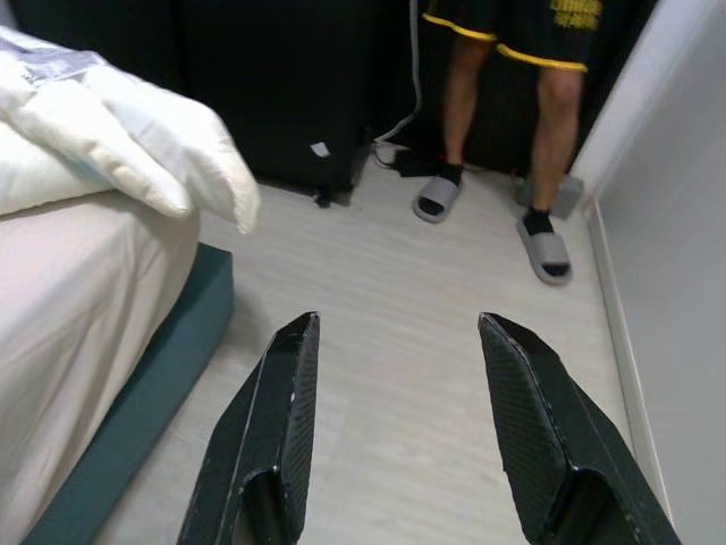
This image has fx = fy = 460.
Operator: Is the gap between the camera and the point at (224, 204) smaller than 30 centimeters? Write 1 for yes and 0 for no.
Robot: 0
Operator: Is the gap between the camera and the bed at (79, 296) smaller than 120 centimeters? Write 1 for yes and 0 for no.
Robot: 1
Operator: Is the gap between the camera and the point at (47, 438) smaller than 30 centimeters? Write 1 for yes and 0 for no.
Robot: 0
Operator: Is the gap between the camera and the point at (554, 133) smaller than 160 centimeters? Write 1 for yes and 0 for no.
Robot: 1
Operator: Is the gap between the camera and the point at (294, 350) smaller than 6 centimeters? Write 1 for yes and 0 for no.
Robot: 0
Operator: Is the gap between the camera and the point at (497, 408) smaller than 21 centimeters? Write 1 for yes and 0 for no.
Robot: 1
